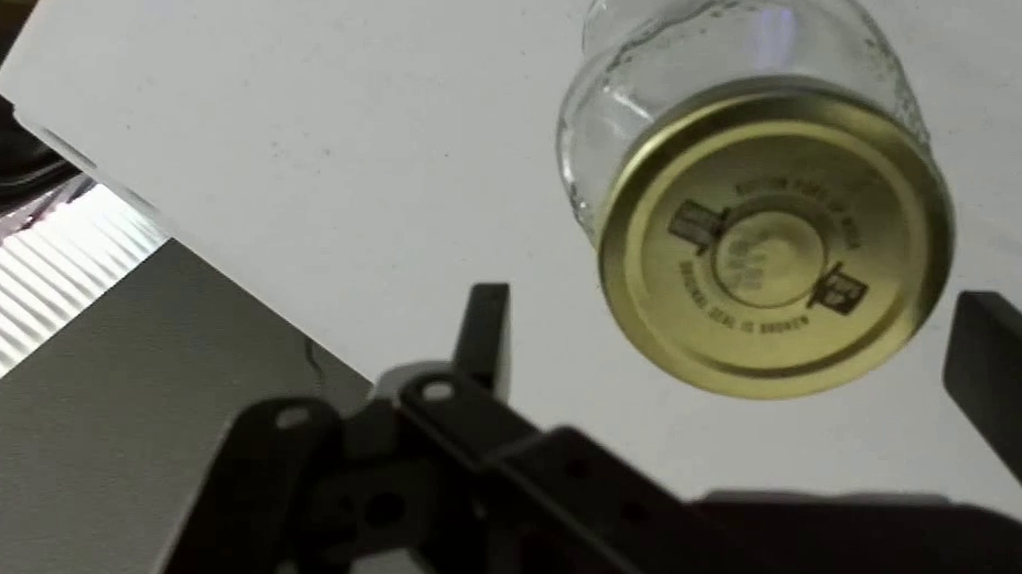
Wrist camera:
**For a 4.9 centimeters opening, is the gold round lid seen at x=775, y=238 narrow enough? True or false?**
False.

